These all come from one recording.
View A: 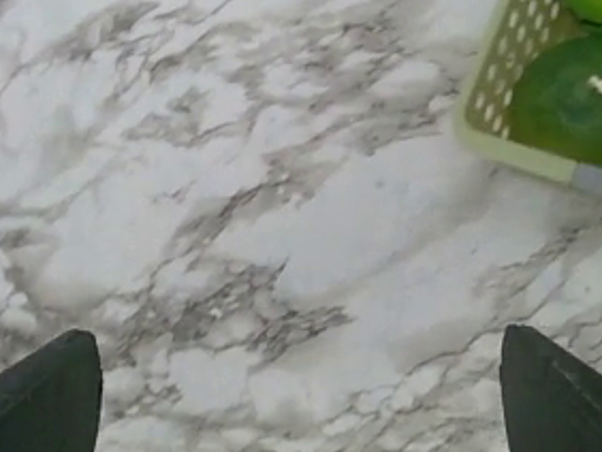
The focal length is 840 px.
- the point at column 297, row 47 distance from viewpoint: 0.548 meters
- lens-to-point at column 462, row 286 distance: 0.464 meters
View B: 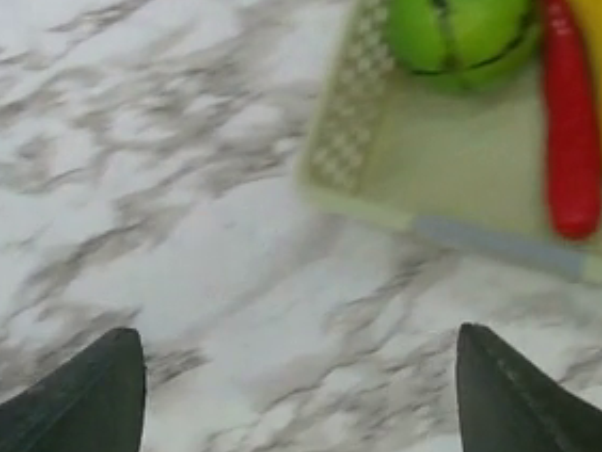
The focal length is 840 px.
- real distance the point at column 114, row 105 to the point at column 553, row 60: 0.283 meters
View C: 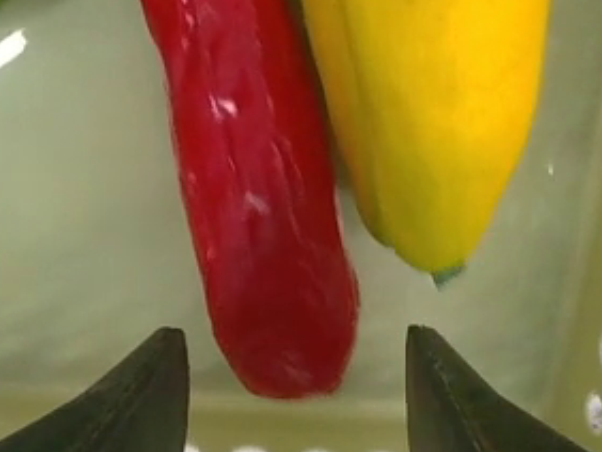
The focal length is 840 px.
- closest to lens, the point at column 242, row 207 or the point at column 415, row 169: the point at column 415, row 169
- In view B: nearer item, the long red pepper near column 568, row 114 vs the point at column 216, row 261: the long red pepper near column 568, row 114
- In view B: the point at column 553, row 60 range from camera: 0.446 meters
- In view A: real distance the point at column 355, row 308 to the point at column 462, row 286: 0.064 meters
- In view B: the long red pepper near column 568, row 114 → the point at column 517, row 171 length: 0.045 meters
